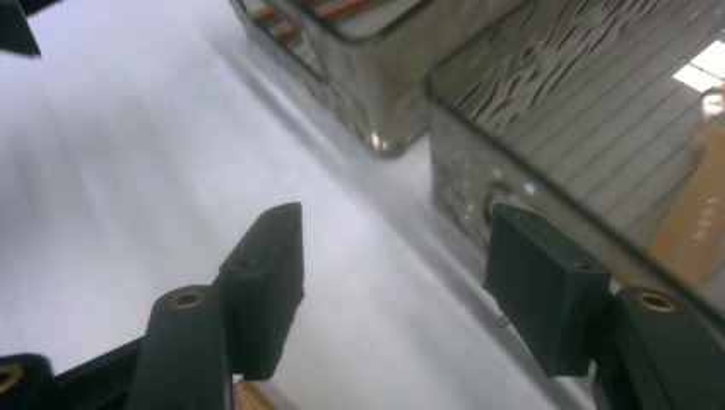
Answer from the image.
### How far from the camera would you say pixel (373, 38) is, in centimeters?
Roughly 12.4 cm.

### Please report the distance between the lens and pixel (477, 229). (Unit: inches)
Roughly 6.0 in.

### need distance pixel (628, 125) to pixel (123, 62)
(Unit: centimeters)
Roughly 31.7 cm.

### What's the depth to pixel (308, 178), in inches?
Roughly 7.7 in.

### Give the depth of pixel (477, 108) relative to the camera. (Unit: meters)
Roughly 0.153 m.

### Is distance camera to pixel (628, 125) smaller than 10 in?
Yes.

